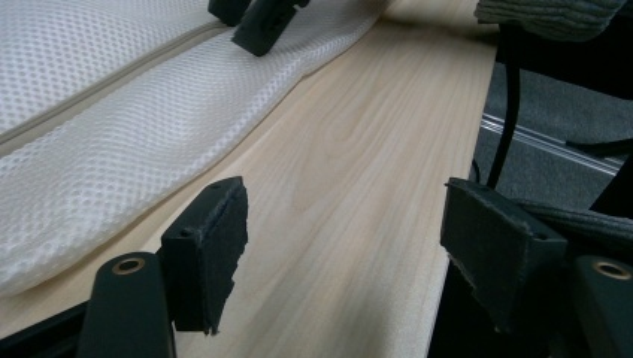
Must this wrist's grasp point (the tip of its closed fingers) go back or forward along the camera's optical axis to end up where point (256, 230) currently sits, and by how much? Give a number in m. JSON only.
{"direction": "forward", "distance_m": 0.032}

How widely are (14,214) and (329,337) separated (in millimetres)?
144

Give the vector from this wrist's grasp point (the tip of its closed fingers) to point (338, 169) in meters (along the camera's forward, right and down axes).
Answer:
(0.059, 0.002, -0.013)

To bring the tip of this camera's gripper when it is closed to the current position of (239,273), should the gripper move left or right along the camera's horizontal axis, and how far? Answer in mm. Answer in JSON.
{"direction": "left", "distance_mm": 41}

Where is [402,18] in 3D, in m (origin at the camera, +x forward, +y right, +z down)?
(0.283, 0.075, -0.141)

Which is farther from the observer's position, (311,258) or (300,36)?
(300,36)

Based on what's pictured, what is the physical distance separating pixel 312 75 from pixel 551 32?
204mm

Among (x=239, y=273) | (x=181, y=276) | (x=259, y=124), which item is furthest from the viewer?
(x=259, y=124)

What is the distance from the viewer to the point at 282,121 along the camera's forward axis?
190 mm

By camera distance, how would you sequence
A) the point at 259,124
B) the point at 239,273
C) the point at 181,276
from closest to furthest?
the point at 181,276 < the point at 239,273 < the point at 259,124

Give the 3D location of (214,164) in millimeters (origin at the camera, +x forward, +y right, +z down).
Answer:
(167, -53, -7)

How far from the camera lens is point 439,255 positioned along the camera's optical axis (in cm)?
14.7

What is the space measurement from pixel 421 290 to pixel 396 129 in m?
0.098

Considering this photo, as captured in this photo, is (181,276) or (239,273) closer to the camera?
(181,276)

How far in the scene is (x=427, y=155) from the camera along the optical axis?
185mm

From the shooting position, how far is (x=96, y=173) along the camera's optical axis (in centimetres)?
15.5

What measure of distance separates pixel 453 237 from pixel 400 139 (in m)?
0.104

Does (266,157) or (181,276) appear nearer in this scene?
(181,276)

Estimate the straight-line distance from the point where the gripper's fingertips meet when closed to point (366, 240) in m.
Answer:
0.042

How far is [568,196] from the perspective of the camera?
3.468 feet

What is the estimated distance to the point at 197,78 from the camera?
0.660ft

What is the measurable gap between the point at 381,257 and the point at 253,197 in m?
0.066

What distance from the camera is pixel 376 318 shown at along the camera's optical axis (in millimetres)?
127

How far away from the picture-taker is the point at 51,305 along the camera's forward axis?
119mm

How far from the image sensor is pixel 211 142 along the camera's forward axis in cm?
17.2

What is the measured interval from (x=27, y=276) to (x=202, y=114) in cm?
10.7

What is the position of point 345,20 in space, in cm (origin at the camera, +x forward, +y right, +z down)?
(26.6, 2.4, -13.1)
